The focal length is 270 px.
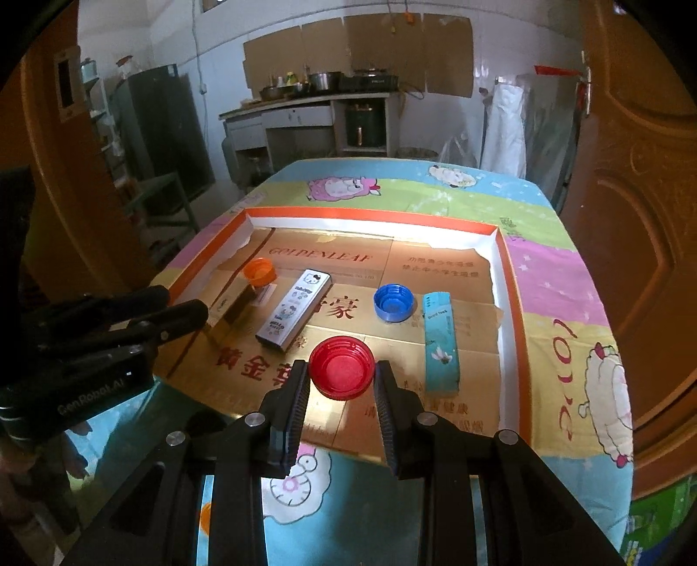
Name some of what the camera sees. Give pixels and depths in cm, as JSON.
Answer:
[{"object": "teal box", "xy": [441, 344], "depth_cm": 17.1}, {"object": "cardboard-lined tray", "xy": [508, 279], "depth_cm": 19.5}, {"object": "blue cap", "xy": [393, 303], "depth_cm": 21.0}, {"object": "red cap", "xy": [342, 368], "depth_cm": 12.5}, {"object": "cartoon tablecloth", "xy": [392, 192], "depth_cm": 37.4}]

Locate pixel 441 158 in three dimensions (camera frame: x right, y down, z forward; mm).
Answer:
(446, -637, 1051)

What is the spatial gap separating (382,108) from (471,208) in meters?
1.384

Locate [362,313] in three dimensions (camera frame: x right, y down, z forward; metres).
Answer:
(0.015, 0.012, 0.212)

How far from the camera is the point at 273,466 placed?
2.53 inches

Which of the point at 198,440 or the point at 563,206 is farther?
the point at 563,206

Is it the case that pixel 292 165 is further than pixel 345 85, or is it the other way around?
pixel 345 85

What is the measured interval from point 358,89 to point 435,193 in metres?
1.284

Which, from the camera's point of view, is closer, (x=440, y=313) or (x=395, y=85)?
(x=440, y=313)

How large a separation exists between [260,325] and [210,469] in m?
0.159

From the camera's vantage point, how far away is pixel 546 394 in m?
0.145

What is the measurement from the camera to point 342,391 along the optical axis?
0.118 metres

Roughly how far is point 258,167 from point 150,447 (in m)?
2.081

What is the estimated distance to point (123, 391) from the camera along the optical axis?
7.6cm

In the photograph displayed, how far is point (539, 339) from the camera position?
0.586ft

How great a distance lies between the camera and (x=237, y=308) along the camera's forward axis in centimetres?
21.9

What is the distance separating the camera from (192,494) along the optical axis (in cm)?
5.0

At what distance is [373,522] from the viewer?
0.110 metres
